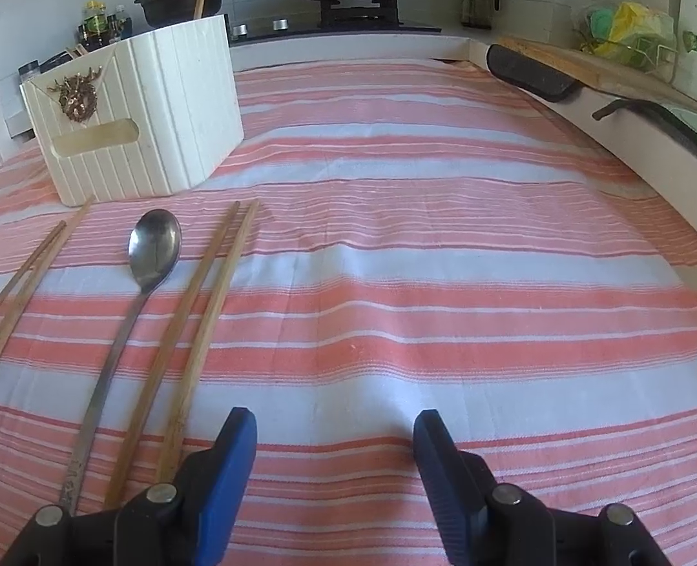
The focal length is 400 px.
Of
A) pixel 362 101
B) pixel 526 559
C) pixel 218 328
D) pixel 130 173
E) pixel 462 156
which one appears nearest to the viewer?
pixel 526 559

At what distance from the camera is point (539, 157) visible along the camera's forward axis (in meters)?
0.299

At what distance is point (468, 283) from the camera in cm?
18.3

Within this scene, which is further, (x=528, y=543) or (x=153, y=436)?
(x=153, y=436)

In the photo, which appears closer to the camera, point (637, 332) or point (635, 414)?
point (635, 414)

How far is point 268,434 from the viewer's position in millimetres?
129

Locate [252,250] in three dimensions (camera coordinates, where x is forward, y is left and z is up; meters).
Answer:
(0.212, 0.052, 0.018)

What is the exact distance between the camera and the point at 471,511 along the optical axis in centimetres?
6.7

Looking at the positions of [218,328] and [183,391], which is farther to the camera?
[218,328]

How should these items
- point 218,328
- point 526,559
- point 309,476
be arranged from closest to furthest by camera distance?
point 526,559
point 309,476
point 218,328

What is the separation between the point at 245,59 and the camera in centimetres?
63.7

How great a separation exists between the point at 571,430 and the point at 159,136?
0.289 metres

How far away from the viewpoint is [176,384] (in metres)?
0.146

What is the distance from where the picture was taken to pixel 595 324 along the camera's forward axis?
0.159 meters

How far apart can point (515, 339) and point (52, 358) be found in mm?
219

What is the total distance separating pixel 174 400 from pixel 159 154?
19.1 centimetres

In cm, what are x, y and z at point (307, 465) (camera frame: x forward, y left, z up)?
(12.0, 1.3, -6.0)

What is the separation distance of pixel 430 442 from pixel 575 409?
0.072m

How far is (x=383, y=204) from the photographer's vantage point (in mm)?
239

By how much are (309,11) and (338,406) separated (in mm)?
1277

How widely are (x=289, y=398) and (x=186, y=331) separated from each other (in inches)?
2.45

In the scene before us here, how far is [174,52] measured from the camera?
21.7 cm

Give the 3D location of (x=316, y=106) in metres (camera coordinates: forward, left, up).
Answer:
(0.400, 0.033, 0.192)
